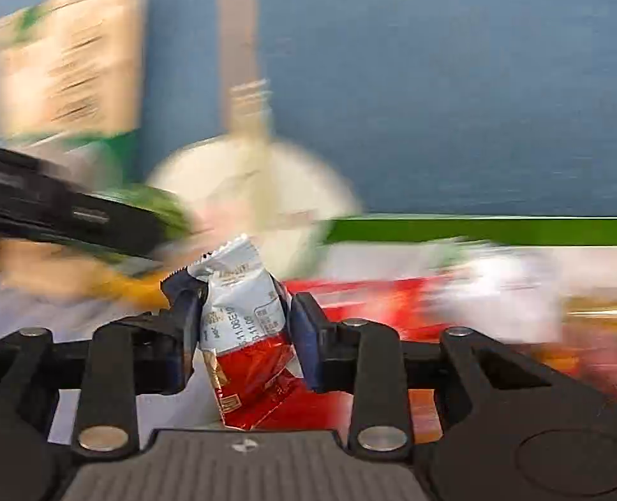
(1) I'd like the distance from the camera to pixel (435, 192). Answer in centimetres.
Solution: Pixel (435, 192) sits about 35.2 cm away.
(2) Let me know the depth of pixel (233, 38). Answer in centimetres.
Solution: 34.9 cm, roughly.
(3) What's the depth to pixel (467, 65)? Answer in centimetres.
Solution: It's roughly 32.7 cm from the lens.
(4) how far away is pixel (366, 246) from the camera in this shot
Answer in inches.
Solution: Estimated at 14.2 in.
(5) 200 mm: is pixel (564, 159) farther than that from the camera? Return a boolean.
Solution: true
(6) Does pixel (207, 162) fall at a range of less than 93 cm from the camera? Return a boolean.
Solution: true
